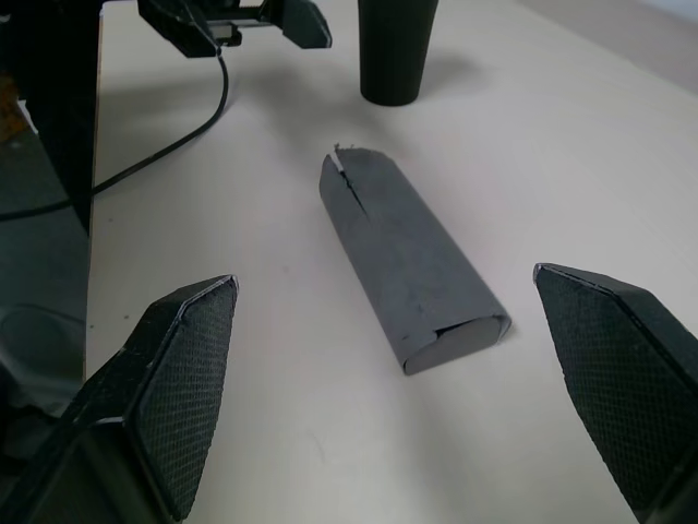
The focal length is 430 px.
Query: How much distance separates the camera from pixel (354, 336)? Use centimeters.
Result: 24.3
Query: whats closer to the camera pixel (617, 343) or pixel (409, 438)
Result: pixel (617, 343)
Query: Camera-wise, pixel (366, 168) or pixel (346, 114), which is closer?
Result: pixel (366, 168)
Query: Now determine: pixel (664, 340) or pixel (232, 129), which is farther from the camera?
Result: pixel (232, 129)
